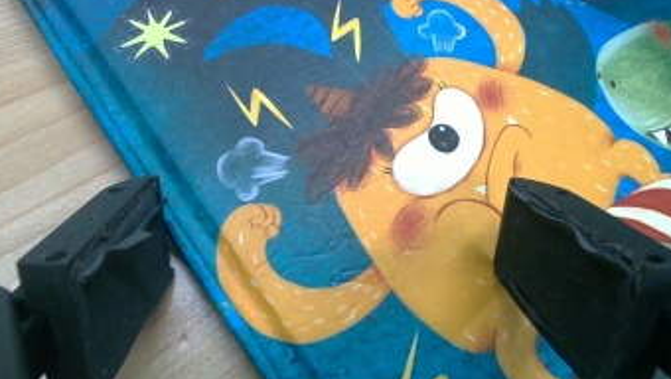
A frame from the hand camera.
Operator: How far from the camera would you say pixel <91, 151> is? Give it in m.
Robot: 0.106 m.
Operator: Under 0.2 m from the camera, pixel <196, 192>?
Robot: Yes.
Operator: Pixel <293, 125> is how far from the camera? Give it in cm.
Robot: 10.5 cm.
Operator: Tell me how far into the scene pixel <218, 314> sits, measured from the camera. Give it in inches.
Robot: 3.8 in.
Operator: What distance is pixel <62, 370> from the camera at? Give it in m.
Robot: 0.059 m.
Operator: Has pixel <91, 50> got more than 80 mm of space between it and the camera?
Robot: Yes.
